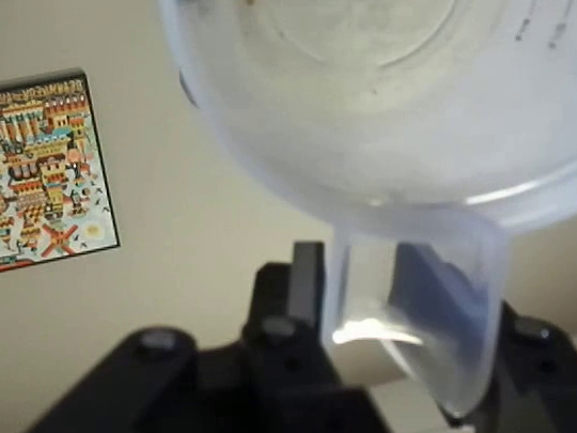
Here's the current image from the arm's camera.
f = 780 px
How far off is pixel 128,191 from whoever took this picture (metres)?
3.84 m
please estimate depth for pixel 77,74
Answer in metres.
3.59 m
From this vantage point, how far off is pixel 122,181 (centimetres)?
382 cm
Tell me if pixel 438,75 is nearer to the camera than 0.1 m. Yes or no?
no
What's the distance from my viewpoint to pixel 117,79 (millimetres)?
3652 mm
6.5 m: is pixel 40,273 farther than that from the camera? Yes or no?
no
